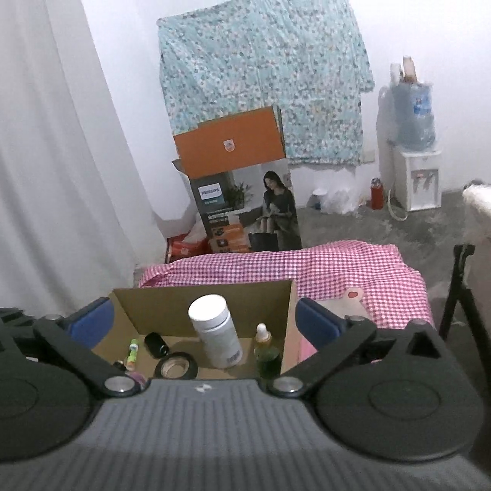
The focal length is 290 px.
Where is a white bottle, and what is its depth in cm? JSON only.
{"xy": [215, 331], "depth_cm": 36.4}
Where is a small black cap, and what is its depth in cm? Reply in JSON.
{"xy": [156, 344], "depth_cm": 47.0}
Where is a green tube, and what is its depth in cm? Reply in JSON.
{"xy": [133, 354], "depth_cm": 46.1}
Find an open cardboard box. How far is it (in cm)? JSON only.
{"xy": [162, 306], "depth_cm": 46.7}
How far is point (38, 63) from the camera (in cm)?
112.9
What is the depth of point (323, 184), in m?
1.73
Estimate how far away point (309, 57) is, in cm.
138.3
